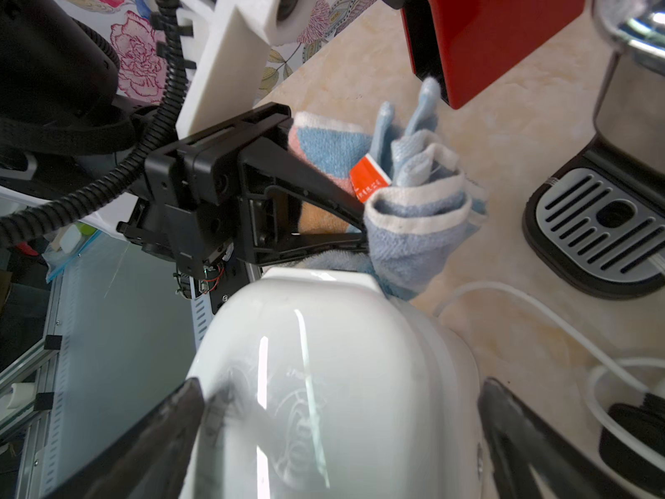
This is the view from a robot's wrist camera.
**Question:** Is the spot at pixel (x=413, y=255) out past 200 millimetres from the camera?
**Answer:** no

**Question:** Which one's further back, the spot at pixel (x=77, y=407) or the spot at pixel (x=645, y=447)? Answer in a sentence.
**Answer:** The spot at pixel (x=77, y=407) is farther.

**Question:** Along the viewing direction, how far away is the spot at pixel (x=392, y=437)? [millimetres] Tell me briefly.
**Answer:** About 79 millimetres.

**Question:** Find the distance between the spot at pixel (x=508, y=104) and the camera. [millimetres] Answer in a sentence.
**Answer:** The depth is 329 millimetres.

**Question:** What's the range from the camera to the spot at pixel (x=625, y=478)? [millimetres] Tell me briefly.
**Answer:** About 188 millimetres.

